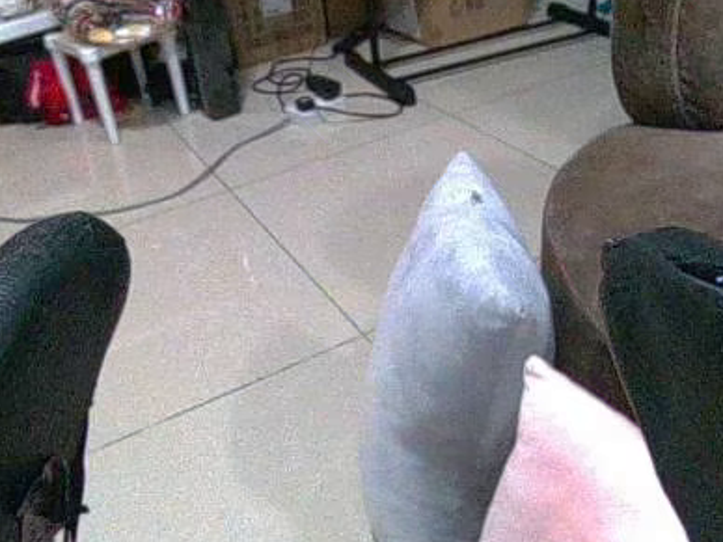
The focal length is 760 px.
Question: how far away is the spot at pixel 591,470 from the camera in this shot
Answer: 53.0 cm

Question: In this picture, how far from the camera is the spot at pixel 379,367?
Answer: 75.7 cm

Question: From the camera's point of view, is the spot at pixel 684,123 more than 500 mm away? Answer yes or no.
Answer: yes

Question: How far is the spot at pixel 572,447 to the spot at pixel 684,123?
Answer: 39.9 cm

